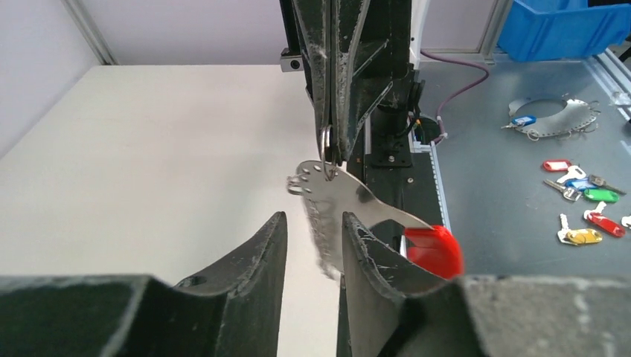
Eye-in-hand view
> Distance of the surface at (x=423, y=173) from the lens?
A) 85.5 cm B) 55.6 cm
B)
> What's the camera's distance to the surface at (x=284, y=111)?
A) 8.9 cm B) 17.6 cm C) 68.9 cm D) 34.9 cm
C)
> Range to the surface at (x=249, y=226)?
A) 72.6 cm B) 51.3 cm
B)
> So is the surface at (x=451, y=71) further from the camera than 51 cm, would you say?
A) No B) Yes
B)
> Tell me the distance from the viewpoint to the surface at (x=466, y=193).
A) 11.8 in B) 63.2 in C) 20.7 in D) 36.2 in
C)
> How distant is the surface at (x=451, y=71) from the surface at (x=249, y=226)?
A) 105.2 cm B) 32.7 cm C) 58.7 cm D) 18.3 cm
C)
